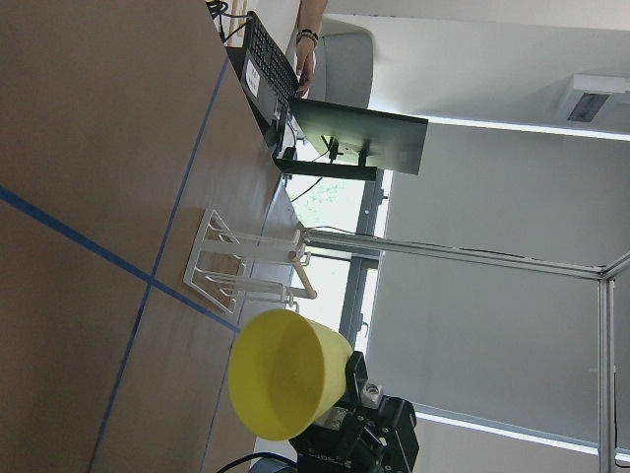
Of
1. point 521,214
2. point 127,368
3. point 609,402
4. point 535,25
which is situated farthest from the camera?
point 521,214

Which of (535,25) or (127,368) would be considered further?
(535,25)

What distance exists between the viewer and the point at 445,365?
8.176 ft

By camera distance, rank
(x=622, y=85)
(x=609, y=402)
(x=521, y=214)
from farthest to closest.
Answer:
(x=521, y=214), (x=622, y=85), (x=609, y=402)

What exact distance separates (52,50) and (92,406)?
39.6 centimetres

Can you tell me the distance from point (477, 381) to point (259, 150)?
2006 mm

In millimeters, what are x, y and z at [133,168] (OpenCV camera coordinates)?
(-224, -87, 563)

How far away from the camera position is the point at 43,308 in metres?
0.452

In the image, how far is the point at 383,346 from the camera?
256.4cm

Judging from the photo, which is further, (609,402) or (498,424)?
(498,424)

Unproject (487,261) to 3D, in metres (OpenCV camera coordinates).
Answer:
(0.515, 0.067, 1.371)

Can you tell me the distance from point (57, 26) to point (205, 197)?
377mm

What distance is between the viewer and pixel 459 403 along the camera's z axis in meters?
2.435

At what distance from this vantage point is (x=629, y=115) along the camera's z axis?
8.336 feet

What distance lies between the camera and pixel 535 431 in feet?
7.714

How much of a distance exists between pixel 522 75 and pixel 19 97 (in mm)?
2557

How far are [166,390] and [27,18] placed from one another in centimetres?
55.2

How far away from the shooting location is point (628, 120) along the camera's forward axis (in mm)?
2588

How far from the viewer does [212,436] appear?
956 millimetres

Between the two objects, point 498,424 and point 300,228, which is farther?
point 498,424

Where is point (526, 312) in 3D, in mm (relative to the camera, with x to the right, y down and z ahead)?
(1153, 403, 2505)

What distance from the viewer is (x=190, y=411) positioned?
833 millimetres

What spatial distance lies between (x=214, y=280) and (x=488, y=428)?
2.106 meters
